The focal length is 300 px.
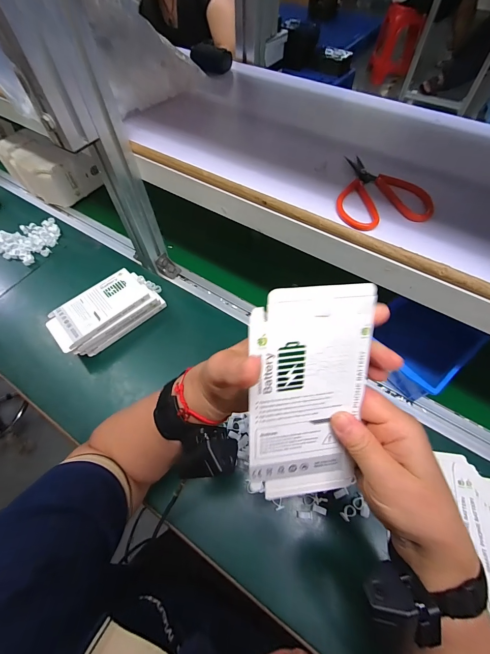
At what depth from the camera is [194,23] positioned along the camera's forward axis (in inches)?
34.77

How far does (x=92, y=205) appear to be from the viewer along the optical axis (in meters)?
0.709

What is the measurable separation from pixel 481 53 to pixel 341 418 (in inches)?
105.89

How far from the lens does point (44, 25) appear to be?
28.3 centimetres

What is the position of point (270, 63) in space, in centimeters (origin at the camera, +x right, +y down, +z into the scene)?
(18.7, -195.3, 222.2)

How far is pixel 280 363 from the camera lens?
0.203 metres

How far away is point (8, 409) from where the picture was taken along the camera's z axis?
1.088 meters

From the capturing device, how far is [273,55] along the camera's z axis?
7.087 feet

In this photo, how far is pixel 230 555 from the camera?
1.202 ft

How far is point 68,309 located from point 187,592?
0.455 m

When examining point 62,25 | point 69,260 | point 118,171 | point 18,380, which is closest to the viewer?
point 62,25

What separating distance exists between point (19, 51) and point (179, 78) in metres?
0.225

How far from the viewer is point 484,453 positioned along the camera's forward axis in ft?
1.356

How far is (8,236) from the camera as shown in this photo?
619 mm

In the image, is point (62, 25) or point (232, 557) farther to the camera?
point (232, 557)

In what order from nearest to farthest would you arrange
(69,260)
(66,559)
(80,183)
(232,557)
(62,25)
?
(66,559)
(62,25)
(232,557)
(69,260)
(80,183)

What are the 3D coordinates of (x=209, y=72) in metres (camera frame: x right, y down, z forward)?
(-0.061, -0.438, 0.516)

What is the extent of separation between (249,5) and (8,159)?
0.564 metres

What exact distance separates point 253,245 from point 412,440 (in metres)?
0.520

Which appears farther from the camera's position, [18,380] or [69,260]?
[69,260]

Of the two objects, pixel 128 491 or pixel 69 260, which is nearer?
pixel 128 491

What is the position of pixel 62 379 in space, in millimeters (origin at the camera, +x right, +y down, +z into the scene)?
(-298, 86, 489)

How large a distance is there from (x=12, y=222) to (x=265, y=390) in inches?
28.91
